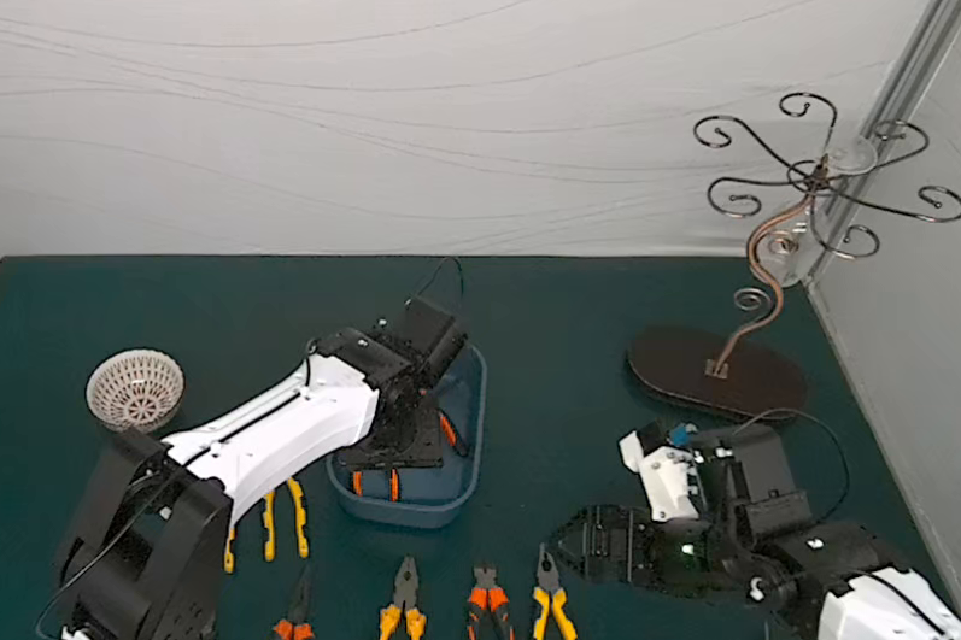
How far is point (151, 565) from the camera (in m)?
0.534
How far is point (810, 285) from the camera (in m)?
1.287
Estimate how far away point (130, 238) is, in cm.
124.7
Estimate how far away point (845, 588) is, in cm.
56.4
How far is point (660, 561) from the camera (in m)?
0.733
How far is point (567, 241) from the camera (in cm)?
124.4
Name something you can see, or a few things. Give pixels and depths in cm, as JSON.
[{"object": "orange black long nose pliers", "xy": [286, 633], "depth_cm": 88.8}, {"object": "orange black cutter pliers", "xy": [487, 598], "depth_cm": 91.4}, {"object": "orange yellow combination pliers", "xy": [405, 605], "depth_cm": 90.8}, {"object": "small yellow black pliers", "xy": [549, 597], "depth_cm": 91.4}, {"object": "brown metal jewelry stand", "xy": [679, 364], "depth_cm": 111.0}, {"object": "white round strainer", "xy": [136, 391], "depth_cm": 108.2}]
